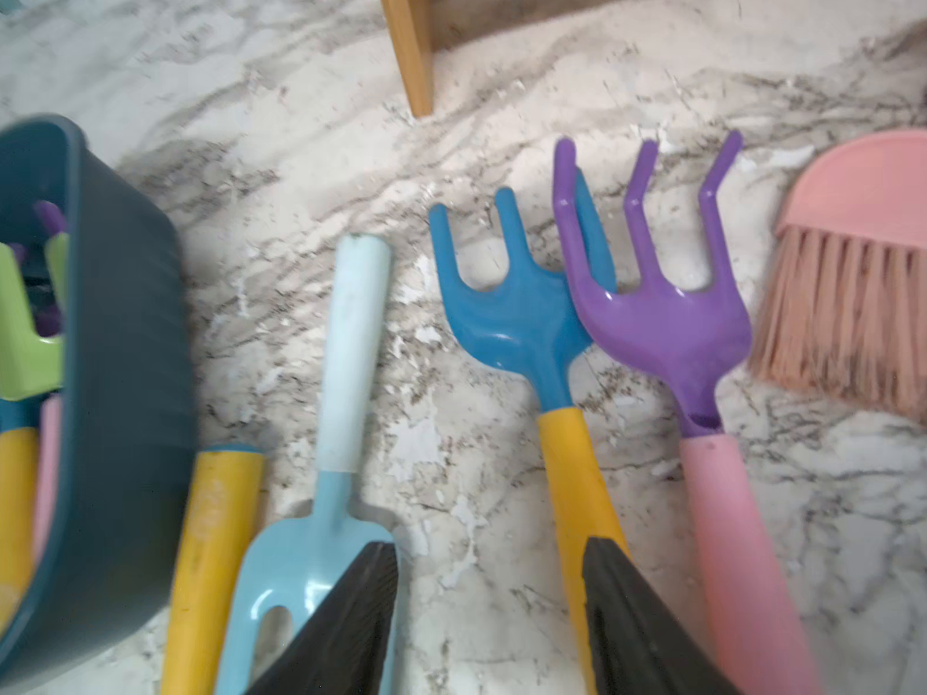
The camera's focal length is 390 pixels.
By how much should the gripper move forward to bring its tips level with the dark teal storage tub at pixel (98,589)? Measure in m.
0.020 m
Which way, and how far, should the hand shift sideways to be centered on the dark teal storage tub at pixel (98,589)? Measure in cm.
13.0 cm to the left
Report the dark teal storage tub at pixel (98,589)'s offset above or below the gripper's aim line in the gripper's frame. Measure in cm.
4.0 cm down
